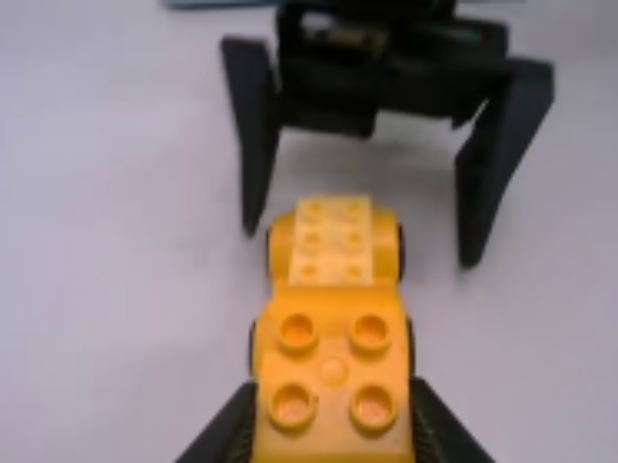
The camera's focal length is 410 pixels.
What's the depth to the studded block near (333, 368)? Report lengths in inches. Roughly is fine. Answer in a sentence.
The camera's distance to the studded block near (333, 368) comes out to 3 inches.

